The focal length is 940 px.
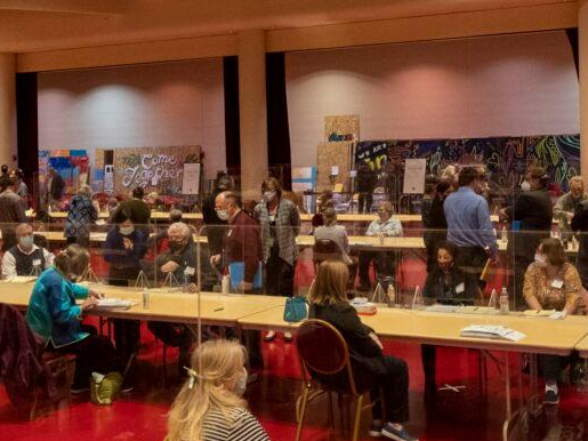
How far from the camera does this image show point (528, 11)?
14.3m

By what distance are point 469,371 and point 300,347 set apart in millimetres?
2425

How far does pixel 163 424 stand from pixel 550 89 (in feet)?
33.2

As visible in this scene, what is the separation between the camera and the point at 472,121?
15214 millimetres

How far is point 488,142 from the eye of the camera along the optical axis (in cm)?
1506

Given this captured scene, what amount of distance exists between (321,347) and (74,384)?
7.28 ft

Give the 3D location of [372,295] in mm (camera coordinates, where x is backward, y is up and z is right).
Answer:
(-7268, -573, 600)

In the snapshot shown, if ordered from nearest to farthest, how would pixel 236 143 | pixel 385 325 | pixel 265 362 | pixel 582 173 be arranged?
pixel 385 325, pixel 265 362, pixel 582 173, pixel 236 143

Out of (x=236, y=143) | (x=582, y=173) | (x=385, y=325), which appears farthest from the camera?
(x=236, y=143)

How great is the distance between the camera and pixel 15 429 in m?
6.33

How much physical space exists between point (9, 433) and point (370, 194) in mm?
9161

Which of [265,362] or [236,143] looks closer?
[265,362]

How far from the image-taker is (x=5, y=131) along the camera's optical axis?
719 inches

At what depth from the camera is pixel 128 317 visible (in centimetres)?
677

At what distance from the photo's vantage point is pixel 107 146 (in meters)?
18.3

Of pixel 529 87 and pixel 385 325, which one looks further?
pixel 529 87

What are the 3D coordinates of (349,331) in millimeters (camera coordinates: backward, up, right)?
(-5789, -681, 339)

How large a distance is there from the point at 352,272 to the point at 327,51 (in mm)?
9320

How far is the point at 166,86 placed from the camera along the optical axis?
17525 millimetres

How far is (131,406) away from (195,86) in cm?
1109

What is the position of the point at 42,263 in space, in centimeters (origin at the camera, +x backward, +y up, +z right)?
(-772, -36, -210)

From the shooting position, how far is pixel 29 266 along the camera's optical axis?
794cm
